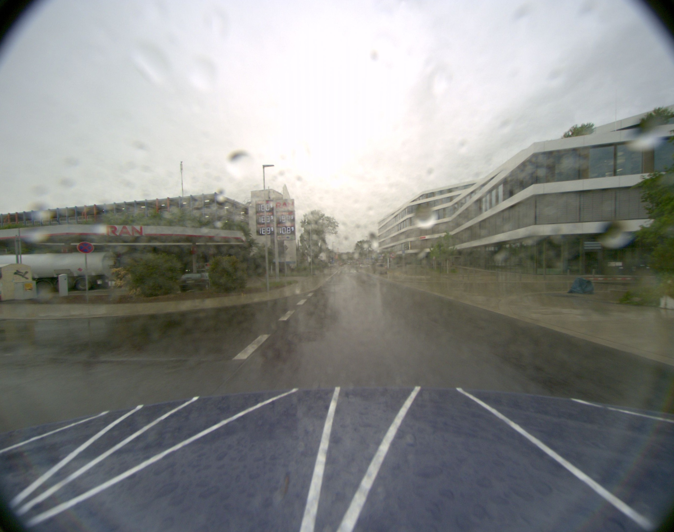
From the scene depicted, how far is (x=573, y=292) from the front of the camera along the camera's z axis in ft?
34.8

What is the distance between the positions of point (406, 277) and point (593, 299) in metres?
17.8

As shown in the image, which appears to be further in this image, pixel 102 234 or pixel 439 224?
pixel 439 224

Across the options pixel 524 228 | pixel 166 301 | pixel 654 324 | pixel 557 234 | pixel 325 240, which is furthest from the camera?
pixel 325 240

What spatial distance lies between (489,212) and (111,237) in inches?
1846

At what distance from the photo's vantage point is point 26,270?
14582mm

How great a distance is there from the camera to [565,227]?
23674mm

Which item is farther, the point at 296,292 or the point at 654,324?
the point at 296,292

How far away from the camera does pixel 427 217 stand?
77.0 metres

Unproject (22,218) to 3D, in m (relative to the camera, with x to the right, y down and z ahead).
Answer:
(-76.85, -12.20, 57.61)

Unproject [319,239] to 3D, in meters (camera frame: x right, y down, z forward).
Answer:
(-4.85, -7.42, 60.79)

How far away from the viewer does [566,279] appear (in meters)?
20.1

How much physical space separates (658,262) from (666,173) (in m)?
6.55

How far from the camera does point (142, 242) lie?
85.3 ft

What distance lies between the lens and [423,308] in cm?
880

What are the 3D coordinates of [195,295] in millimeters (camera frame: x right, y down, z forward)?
(-8626, 1644, 14311)

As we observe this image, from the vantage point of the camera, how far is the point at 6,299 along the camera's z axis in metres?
13.8

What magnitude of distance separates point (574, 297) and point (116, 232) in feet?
101

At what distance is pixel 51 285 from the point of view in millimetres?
19662

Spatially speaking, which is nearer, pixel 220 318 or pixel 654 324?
pixel 654 324

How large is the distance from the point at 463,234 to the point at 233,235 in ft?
167

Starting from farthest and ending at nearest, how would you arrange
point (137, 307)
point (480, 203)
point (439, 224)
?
point (439, 224) > point (480, 203) > point (137, 307)

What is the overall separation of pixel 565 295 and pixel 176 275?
19921mm
